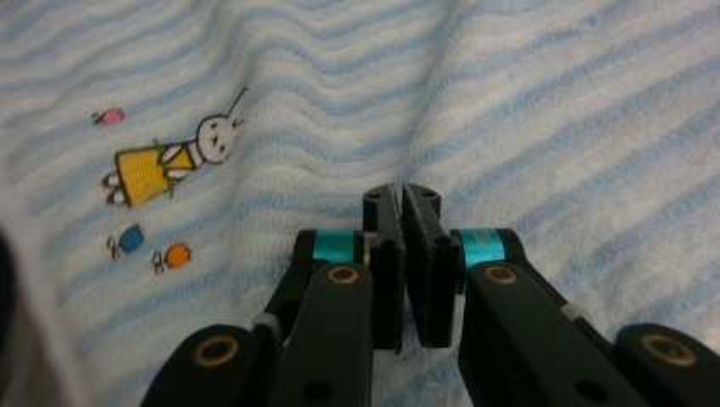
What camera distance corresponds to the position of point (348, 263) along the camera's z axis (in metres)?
0.072

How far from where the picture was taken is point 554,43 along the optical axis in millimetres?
159

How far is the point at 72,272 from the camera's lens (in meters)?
0.141

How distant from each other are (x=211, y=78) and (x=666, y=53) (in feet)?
0.649

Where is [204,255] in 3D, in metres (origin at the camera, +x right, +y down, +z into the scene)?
(-0.058, 0.020, 0.138)

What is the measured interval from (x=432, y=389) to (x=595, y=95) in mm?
133

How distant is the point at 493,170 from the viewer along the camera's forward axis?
0.466 feet

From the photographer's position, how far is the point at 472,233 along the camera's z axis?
8.2 cm

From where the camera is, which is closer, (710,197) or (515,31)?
(710,197)

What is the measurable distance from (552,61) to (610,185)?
59 millimetres

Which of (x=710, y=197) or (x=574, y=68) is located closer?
(x=710, y=197)

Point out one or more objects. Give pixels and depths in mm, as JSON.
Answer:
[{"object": "towel", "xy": [510, 102], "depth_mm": 152}, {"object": "rabbit", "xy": [170, 160], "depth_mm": 155}]

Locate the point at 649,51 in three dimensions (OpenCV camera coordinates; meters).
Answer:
(0.123, -0.064, 0.156)

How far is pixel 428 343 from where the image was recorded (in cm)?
8.4

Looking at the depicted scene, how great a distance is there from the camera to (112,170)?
0.153 m

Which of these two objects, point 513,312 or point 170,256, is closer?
point 513,312

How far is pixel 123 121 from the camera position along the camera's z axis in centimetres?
16.2

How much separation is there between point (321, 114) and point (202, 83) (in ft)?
0.195
